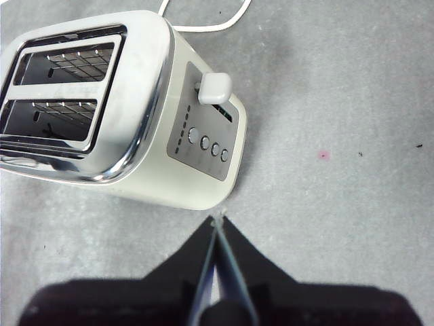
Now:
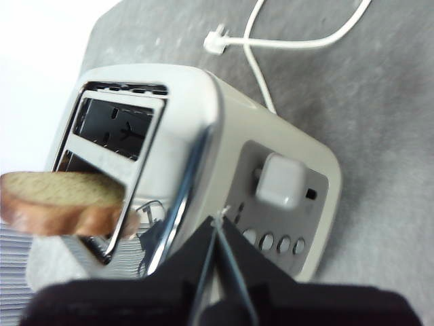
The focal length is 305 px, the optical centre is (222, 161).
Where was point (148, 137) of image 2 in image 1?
[112, 60]
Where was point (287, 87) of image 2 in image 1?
hidden
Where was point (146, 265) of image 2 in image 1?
[127, 141]
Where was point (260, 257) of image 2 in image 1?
on the gripper
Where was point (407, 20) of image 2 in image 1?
[277, 11]
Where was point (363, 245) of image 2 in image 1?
[264, 160]
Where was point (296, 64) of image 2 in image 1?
[203, 44]
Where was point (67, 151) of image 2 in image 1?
[8, 101]
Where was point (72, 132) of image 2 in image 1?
[12, 85]
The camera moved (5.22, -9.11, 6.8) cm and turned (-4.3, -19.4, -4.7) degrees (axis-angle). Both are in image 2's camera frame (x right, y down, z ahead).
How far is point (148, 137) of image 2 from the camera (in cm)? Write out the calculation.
Match in image 1: (112, 60)
Lens distortion: small
Without the rotation = (112, 60) rotated by (4.3, 19.4, 4.7) degrees = (227, 36)
Parallax in y = 36 - 137 = -101 px
Pixels from centre = 36 - 161 = -125 px
Depth = (focal length * move down - pixels from centre * move ahead) / parallax = (305 * (-9.11) - (-125) * 6.8) / (-101) = (-2778.55 - (-850)) / (-101) = -1928.55 / (-101) = 19.1 cm
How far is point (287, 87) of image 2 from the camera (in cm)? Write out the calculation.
Match in image 1: hidden, so can't triangulate
Depth ≈ 36.3 cm
